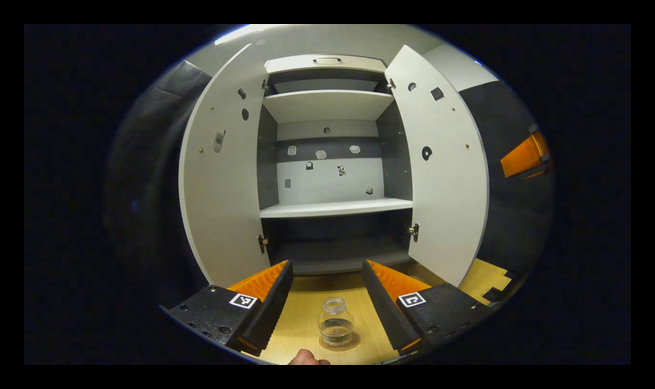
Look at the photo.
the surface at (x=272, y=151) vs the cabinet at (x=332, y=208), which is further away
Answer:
the surface at (x=272, y=151)
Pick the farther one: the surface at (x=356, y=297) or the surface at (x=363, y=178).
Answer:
the surface at (x=363, y=178)
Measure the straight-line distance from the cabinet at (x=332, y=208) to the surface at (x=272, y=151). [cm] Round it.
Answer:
38cm
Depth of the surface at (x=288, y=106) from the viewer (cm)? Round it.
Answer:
48cm
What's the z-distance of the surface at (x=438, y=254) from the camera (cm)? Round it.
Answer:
27cm
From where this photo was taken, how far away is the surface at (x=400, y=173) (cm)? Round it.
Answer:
49cm
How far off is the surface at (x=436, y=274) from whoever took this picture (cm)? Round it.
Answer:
26cm
